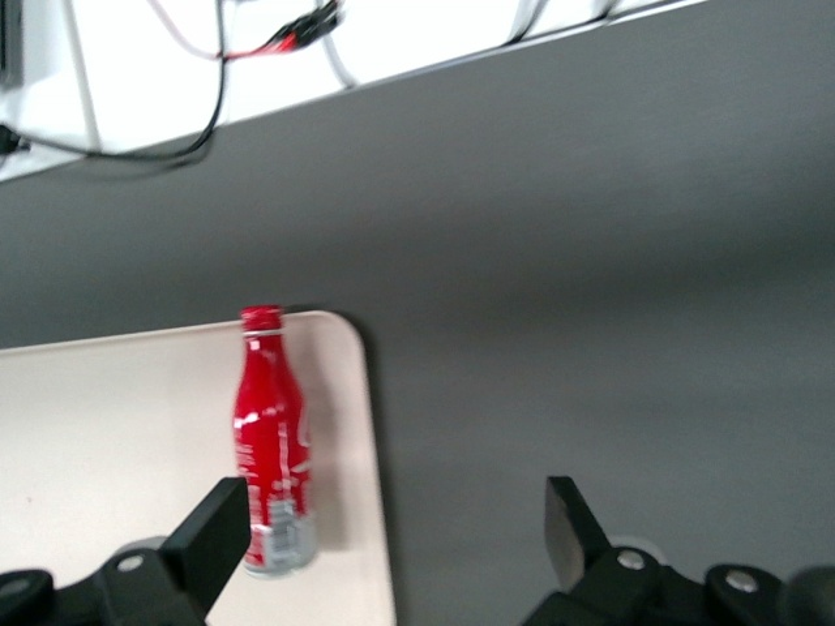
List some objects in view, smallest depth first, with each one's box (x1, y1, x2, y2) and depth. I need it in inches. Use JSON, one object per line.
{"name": "red bottle", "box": [234, 305, 317, 576], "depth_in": 13.5}
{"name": "white tray", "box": [0, 312, 395, 626], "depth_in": 16.4}

